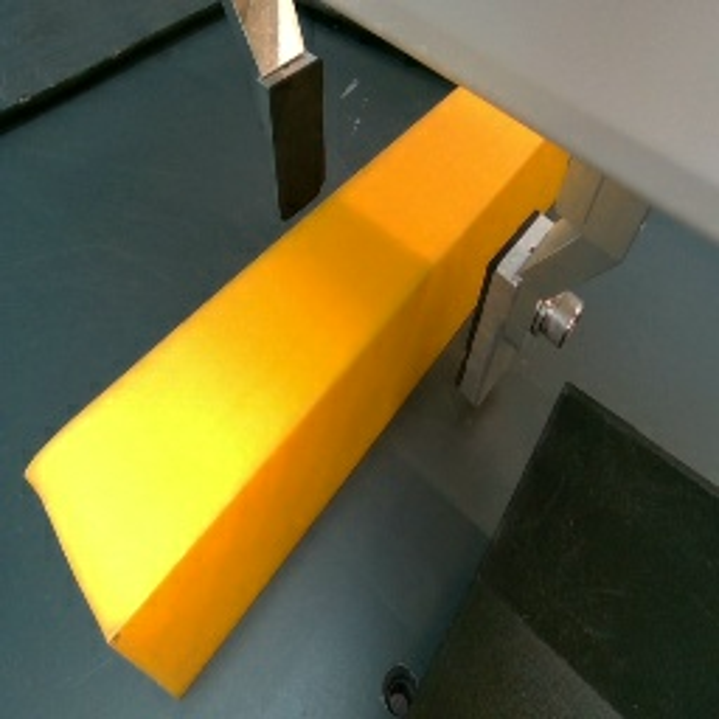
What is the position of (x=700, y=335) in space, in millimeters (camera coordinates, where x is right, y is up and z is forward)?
(121, 7, 151)

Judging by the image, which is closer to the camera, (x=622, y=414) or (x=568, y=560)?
(x=568, y=560)

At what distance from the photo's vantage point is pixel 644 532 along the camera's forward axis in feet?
0.28

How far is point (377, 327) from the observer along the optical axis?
0.10m

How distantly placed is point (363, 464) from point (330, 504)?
1.3 cm

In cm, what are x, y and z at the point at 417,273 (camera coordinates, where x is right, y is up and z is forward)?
(1.7, 1.7, 11.4)

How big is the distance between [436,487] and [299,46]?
0.11 metres

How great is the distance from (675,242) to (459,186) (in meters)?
0.11

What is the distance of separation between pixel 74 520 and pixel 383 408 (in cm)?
7.6

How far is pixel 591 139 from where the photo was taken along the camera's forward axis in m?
0.05

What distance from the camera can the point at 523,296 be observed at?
0.10 m

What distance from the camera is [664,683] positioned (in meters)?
0.09

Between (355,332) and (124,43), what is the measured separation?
0.24 m

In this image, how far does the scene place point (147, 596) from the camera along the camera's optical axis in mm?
74

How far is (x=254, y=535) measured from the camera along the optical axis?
9.5 centimetres

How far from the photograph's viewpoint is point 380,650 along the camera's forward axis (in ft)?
0.34

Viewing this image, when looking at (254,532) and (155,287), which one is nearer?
(254,532)

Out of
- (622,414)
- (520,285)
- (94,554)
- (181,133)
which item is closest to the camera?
(94,554)

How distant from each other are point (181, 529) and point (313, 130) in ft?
0.35

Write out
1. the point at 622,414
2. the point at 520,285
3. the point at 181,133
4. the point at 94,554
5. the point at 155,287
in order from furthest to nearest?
the point at 181,133 > the point at 155,287 > the point at 622,414 > the point at 520,285 > the point at 94,554

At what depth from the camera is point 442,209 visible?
0.416 ft

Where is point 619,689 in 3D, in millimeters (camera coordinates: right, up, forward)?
(56, -51, 91)
